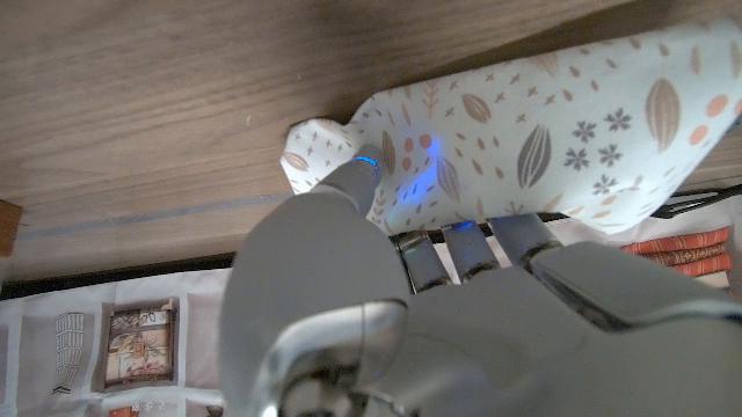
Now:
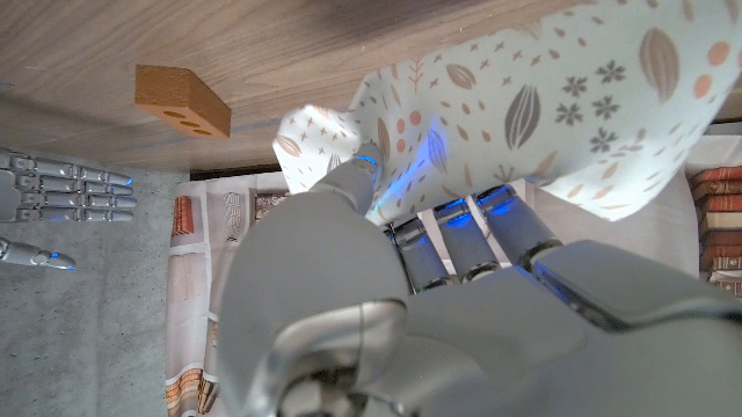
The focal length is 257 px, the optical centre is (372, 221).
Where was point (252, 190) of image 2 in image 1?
[107, 306]
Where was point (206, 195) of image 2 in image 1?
[23, 320]
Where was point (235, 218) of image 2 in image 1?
[73, 353]
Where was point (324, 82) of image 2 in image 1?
[189, 168]
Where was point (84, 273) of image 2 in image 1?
out of view
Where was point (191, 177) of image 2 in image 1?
[5, 294]
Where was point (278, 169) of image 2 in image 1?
[154, 272]
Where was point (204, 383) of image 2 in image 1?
out of view
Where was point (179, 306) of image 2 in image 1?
out of view
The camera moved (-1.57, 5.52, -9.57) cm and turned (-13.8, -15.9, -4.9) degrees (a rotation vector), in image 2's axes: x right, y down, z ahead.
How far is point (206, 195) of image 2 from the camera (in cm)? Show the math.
Same point in image 1: (23, 320)
Lens distortion: small, but non-square pixels can throw off triangulation
Depth ≈ 80.3 cm
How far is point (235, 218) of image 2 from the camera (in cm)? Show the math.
Same point in image 1: (73, 353)
Lens distortion: small, but non-square pixels can throw off triangulation
Depth ≈ 75.5 cm
